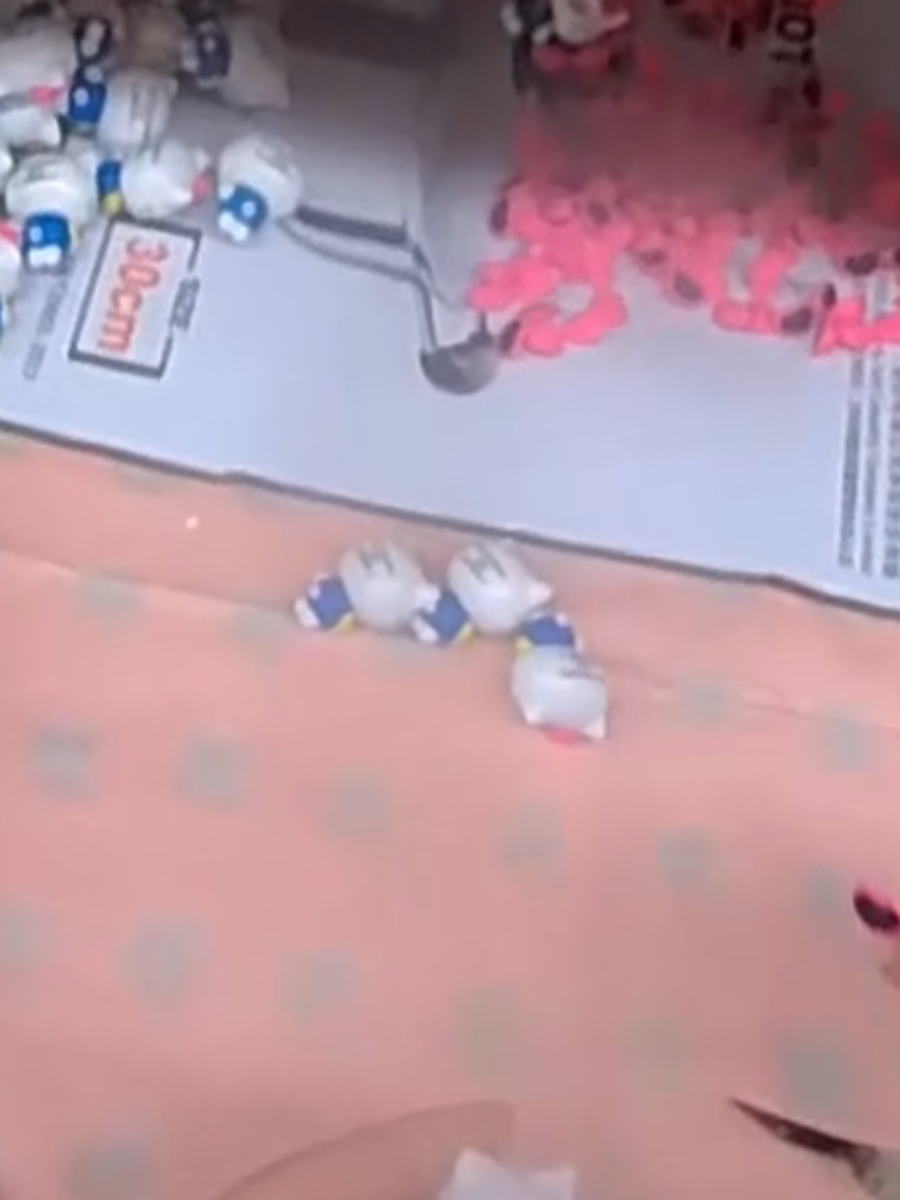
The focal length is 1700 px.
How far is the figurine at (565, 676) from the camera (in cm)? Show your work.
Opposite edges: (556, 612), (556, 737)
Physical size ≈ 3.2 cm
Size in pixels = 737 - 612 = 125 px
Depth = focal length * physical size / size in pixels = 1700 * 3.2 / 125 = 43.5 cm
